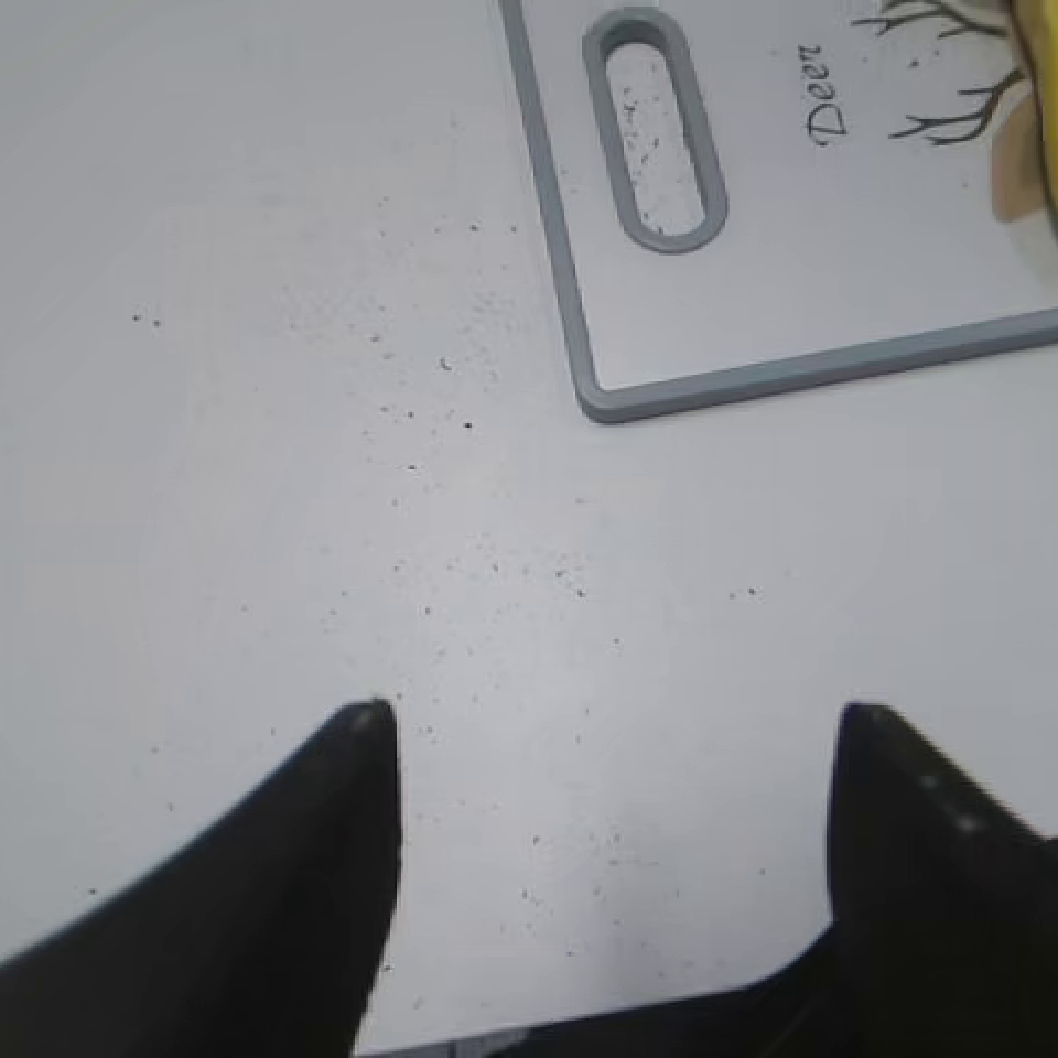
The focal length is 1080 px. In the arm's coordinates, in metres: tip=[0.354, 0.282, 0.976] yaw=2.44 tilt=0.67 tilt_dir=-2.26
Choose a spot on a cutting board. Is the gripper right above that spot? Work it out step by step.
Cutting board: at (869, 232)
Spot straight below the gripper: (609, 827)
Offset right in the image ≈ 0.093 m
Offset up in the image ≈ 0.209 m
Image right, in the arm's axes = (cos(yaw), sin(yaw)) = (cos(2.44), sin(2.44)) = (-0.764, 0.645)
Image up, in the arm's axes = (-sin(yaw), cos(yaw)) = (-0.645, -0.764)
Move = offset right * image right + offset up * image up = 0.093 * (-0.764, 0.645) + 0.209 * (-0.645, -0.764) = (-0.206, -0.100) m
Goal = tip + move = (0.354, 0.282) + (-0.206, -0.100) = (0.148, 0.182) m
Distance to move = sqrt((-0.206)^2 + (-0.100)^2) = 0.229 m
Lined up (within 0.02 m)? 0.229 >= 0.02, so no
